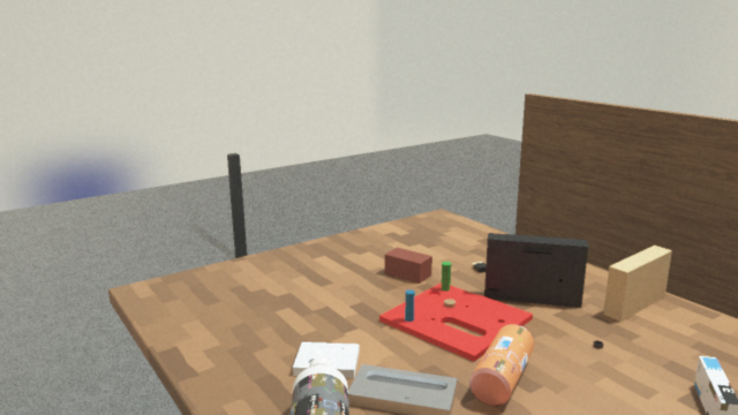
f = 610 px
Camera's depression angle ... 18 deg
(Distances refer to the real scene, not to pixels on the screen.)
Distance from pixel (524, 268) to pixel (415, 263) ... 0.20 m
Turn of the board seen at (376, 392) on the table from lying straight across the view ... 16 deg
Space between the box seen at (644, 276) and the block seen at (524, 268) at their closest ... 0.04 m
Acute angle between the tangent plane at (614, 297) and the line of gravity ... 0 deg
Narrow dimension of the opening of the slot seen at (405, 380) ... 0.02 m
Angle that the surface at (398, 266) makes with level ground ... 90 deg
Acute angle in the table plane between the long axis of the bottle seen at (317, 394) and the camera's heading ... 4 deg
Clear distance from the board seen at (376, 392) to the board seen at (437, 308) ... 0.07 m
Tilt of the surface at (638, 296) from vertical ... 0 deg
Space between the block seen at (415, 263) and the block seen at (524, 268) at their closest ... 0.11 m
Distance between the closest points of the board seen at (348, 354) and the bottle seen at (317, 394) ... 0.03 m
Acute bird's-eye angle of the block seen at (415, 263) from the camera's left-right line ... 36 deg
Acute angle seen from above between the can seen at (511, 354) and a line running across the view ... 63 deg
